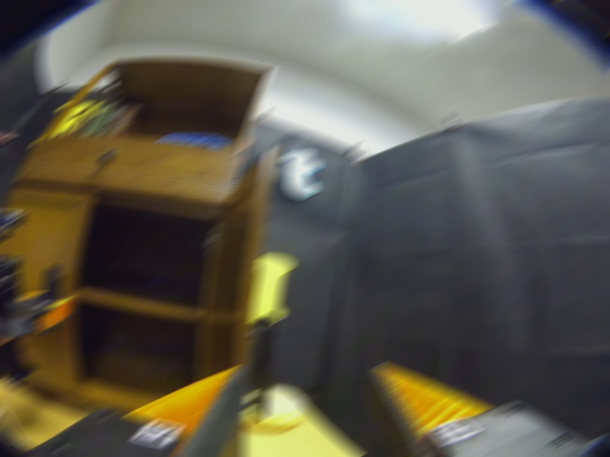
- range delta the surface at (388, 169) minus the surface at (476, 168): 466 mm.
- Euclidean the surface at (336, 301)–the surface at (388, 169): 827 mm.
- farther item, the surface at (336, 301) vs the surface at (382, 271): The surface at (336, 301).
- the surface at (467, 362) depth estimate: 573 mm.
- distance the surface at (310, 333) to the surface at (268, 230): 603 mm.
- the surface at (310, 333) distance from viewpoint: 1155 mm.
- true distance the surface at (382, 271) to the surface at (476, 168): 631 mm.
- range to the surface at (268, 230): 1181 mm.
